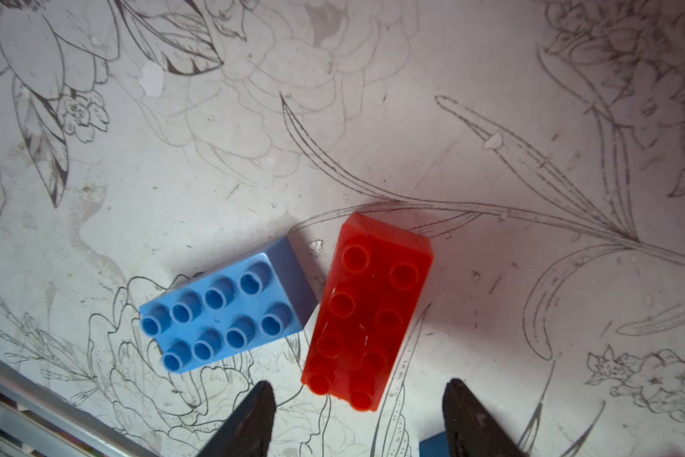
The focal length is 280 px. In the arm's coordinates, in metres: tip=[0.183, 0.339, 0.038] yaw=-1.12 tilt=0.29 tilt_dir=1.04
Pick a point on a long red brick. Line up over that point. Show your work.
Long red brick: pixel (367, 311)
Going straight down, the gripper lands at: (364, 377)
Offset right in the image ≈ 0.001 m
Offset up in the image ≈ 0.023 m
Image right, in the arm's axes = (cos(yaw), sin(yaw)) = (cos(-1.12), sin(-1.12)) = (0.436, -0.900)
Image up, in the arm's axes = (-sin(yaw), cos(yaw)) = (0.900, 0.436)
Move = offset right × image right + offset up × image up = 0.001 × (0.436, -0.900) + 0.023 × (0.900, 0.436) = (0.021, 0.009) m
Target = tip + move = (0.183, 0.339) + (0.021, 0.009) = (0.204, 0.348) m
Distance to move = √(0.021² + 0.009²) = 0.023 m
Lined up already (within 0.02 m)? 0.023 ≥ 0.02, so no
